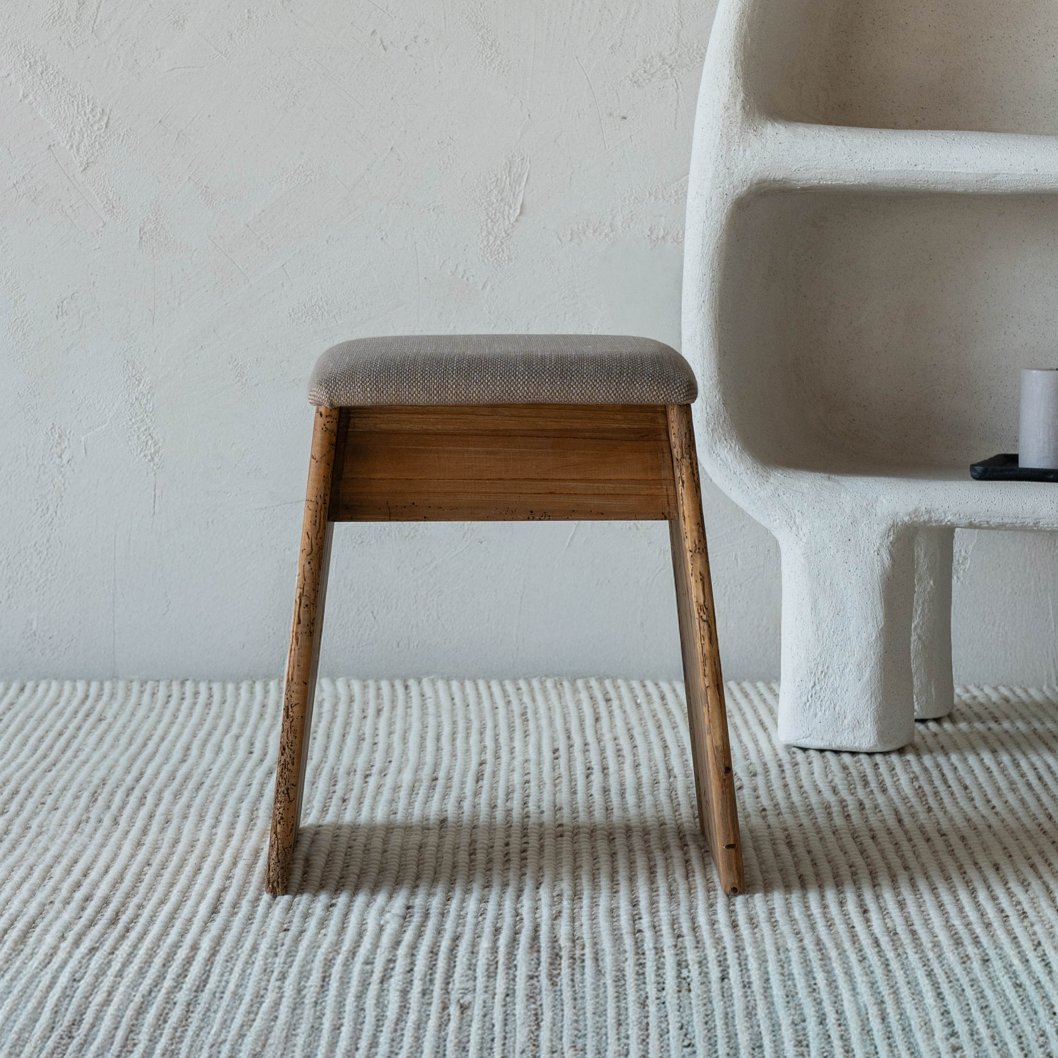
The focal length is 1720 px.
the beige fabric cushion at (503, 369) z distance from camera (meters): 1.52
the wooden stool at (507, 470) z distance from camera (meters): 1.61
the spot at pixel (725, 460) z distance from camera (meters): 1.92
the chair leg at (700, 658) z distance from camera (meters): 1.58
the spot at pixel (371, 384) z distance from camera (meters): 1.52
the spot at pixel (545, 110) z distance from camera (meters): 2.10
